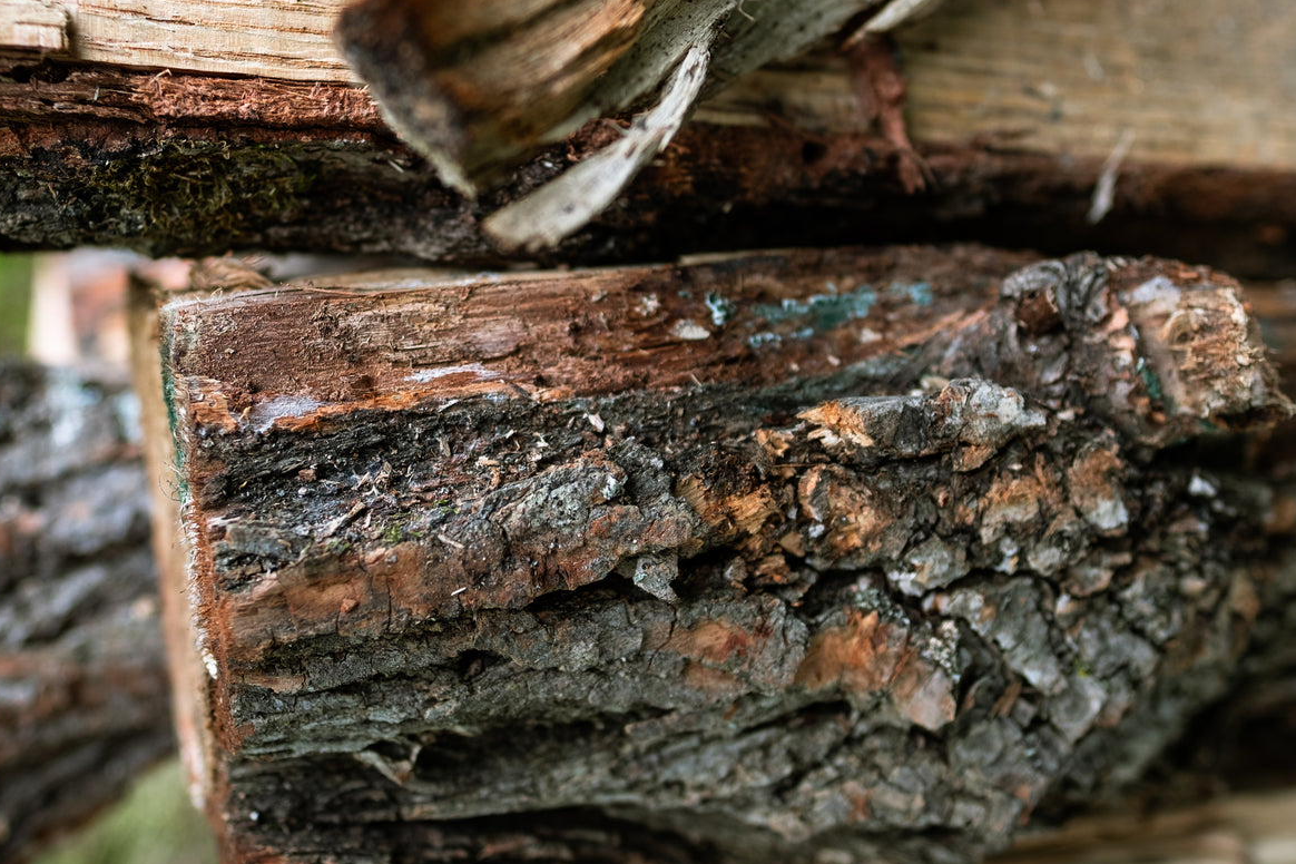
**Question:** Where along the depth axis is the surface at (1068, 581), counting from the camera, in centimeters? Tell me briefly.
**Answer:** From where the picture was taken, the surface at (1068, 581) is about 29.7 cm away.

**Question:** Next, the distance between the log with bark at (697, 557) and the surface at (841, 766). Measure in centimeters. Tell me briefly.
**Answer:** Straight-line distance, the log with bark at (697, 557) to the surface at (841, 766): 7.2 cm.

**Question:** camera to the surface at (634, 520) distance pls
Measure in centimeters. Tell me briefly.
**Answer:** Along the camera's viewing axis, the surface at (634, 520) is 26.0 cm out.

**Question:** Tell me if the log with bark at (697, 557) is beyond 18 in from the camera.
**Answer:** No.

